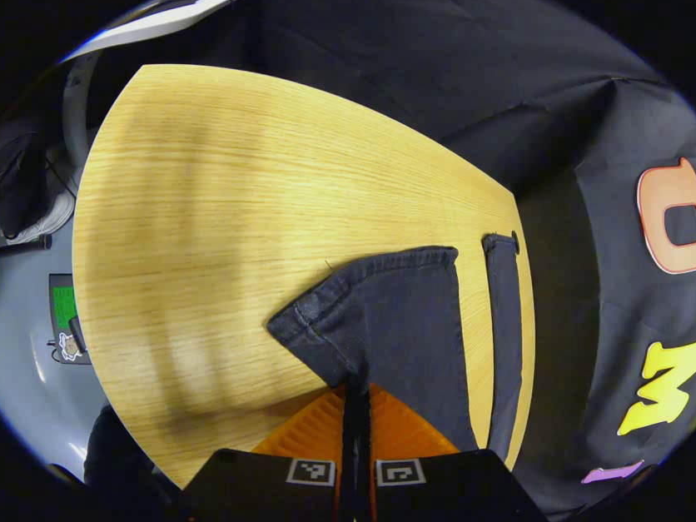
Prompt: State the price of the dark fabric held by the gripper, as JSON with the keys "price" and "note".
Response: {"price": null, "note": "The price can't be told from the photo."}

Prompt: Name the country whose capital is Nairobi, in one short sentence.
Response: Nairobi is the capital of Kenya.

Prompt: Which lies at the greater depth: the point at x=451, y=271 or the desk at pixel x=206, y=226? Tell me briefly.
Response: The point at x=451, y=271 lies farther out.

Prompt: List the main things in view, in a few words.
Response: Wooden table, dark folded fabric, dark fabric strip, orange gripper fingers, black backdrop, colourful letters

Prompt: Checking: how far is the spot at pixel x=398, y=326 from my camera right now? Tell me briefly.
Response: Somewhere near 16.9 cm.

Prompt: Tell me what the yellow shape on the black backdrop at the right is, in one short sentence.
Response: It is a yellow cutout that looks like a letter M or W.

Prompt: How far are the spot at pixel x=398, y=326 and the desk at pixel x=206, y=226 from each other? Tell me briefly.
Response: Close to 13.4 cm.

